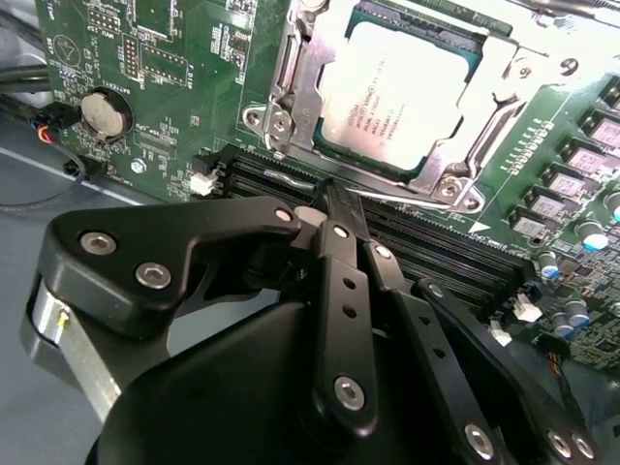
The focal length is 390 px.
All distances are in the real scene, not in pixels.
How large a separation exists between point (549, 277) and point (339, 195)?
0.311 ft

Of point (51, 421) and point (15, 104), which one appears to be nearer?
point (51, 421)

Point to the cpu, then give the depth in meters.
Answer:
[401,96], 0.129 meters

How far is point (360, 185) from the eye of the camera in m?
0.163

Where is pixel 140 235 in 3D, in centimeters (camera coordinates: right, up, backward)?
(-3.6, -0.1, -8.1)

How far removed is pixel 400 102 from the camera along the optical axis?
0.130m

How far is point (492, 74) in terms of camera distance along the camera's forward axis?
0.119 metres

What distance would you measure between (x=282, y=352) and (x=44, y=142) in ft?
0.658

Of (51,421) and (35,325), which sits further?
(51,421)

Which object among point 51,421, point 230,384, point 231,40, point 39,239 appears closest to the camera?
point 230,384

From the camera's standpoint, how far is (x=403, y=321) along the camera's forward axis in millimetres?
94

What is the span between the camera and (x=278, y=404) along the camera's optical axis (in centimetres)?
6.6

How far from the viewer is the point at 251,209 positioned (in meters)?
0.109

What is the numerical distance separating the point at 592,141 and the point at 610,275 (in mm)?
65

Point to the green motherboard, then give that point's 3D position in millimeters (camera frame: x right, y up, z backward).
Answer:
(155, 58), at (-61, 68, -152)

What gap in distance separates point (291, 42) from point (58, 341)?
0.110 meters

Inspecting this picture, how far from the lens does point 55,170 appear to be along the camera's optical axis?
0.641ft

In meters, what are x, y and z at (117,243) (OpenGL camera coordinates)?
(-0.038, -0.003, -0.076)

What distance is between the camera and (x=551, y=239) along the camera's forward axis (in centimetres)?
15.5
